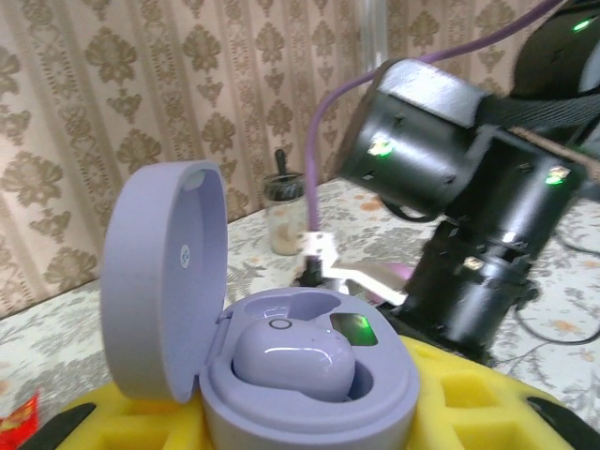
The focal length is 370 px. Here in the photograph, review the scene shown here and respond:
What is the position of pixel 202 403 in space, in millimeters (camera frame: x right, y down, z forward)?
(-17, 30, 61)

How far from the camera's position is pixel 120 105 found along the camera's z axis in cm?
52.0

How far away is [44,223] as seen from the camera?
0.49m

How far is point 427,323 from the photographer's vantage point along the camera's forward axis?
0.658ft

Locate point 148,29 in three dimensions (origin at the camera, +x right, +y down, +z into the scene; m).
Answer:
(-0.223, -0.283, 0.523)

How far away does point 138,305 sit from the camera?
0.05m

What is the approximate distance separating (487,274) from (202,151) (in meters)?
0.54

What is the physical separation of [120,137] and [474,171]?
1.639 ft

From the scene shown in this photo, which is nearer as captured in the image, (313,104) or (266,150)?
(266,150)

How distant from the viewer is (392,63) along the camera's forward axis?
0.17 m

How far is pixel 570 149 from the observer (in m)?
0.17

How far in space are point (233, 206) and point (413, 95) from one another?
55.2 centimetres

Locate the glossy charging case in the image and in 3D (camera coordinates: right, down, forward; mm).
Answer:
[309,412], at (1, 27, 51)

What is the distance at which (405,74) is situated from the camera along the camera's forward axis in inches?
6.69

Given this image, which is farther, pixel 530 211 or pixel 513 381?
pixel 530 211

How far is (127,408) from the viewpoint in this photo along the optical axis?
0.199 feet

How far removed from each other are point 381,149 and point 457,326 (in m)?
0.10

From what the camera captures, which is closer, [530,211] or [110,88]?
[530,211]
